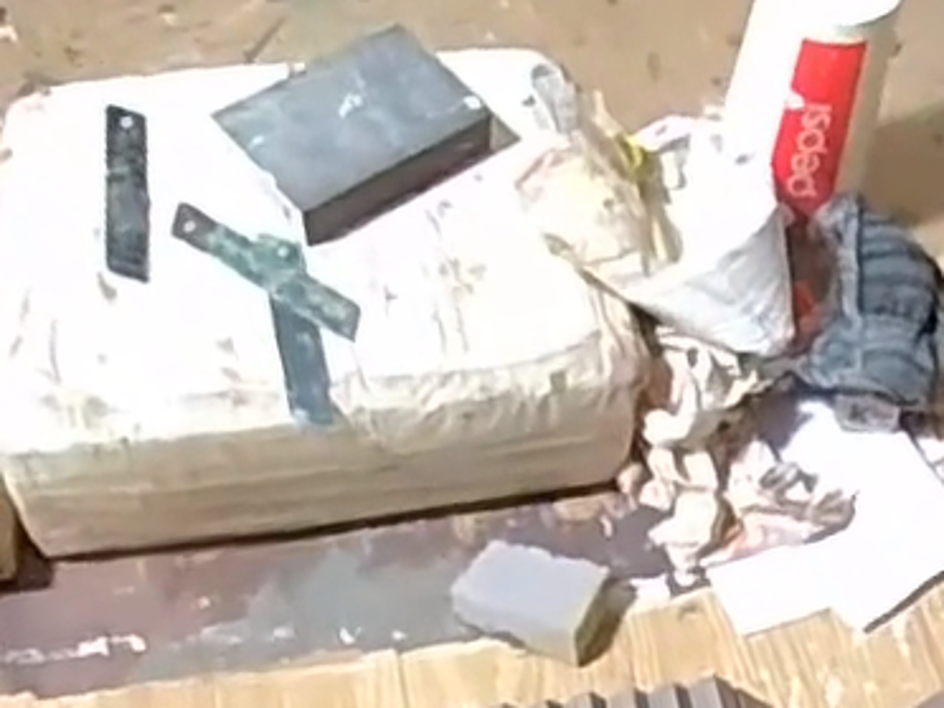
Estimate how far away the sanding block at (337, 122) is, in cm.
66.0
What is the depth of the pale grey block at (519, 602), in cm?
64.0
